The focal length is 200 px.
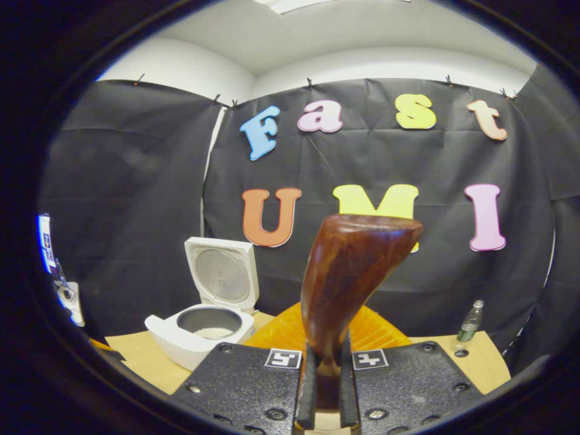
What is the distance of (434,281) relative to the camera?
0.538m

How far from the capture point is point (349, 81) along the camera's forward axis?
816mm

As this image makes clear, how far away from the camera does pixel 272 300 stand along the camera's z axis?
82.2 cm

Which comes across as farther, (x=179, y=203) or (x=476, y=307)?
(x=179, y=203)

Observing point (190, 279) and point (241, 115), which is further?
point (241, 115)

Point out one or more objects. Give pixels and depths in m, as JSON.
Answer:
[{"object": "spoon", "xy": [348, 284], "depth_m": 0.058}]

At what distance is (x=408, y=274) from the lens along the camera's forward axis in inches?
23.38

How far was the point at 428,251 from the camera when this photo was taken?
57.2 centimetres

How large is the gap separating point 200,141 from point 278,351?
1.151 meters

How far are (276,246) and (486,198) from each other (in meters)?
0.932

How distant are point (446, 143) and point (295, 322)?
91.8 centimetres

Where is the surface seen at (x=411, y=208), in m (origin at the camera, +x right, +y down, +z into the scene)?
(0.461, -0.041, 0.634)

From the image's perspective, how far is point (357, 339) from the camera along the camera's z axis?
0.077m

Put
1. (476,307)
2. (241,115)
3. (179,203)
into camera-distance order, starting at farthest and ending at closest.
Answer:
(241,115) > (179,203) > (476,307)

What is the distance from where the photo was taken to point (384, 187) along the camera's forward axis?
2.296 feet

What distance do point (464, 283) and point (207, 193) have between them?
1318mm

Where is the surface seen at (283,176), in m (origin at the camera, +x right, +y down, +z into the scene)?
(-0.033, -0.213, 0.881)

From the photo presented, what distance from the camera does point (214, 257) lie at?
515mm
